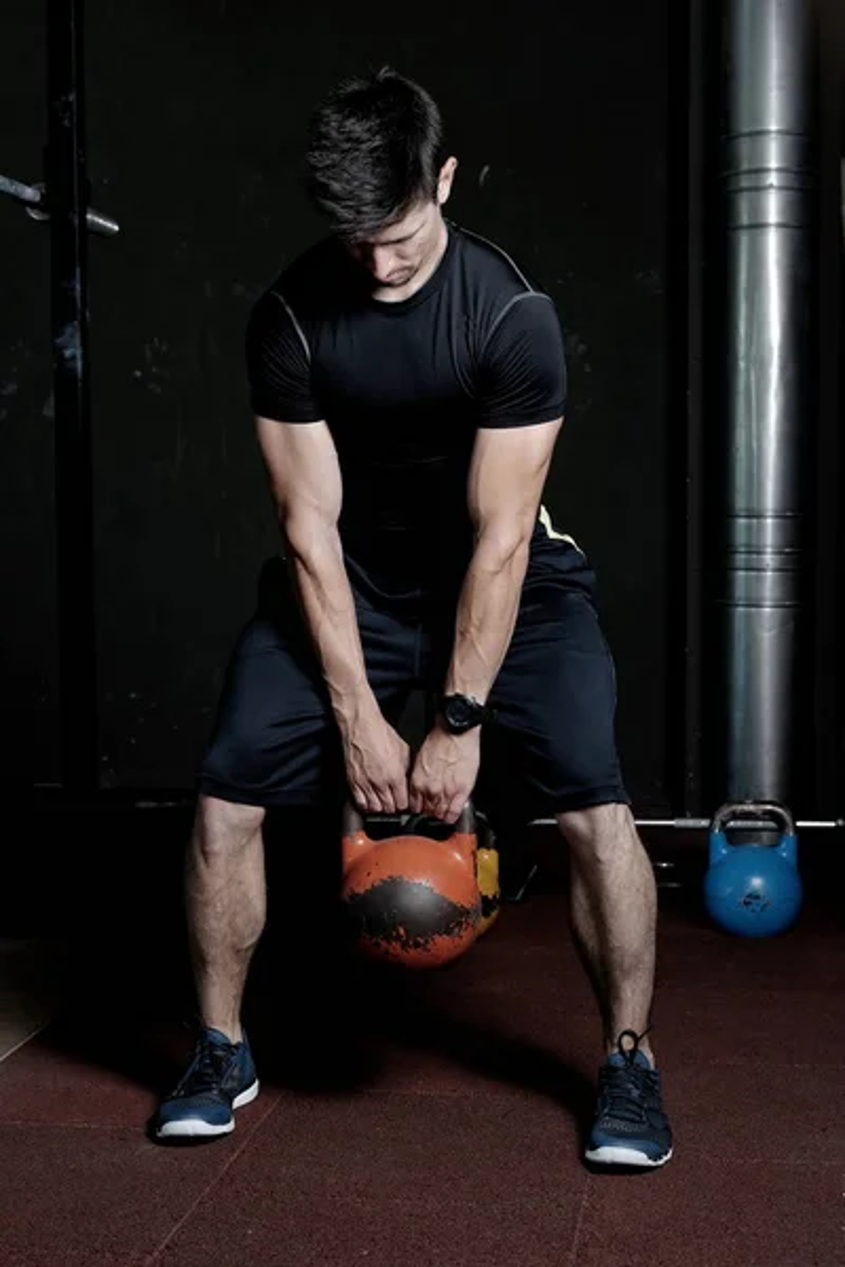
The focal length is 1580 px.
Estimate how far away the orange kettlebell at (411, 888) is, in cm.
231.2
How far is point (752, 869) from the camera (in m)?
3.529
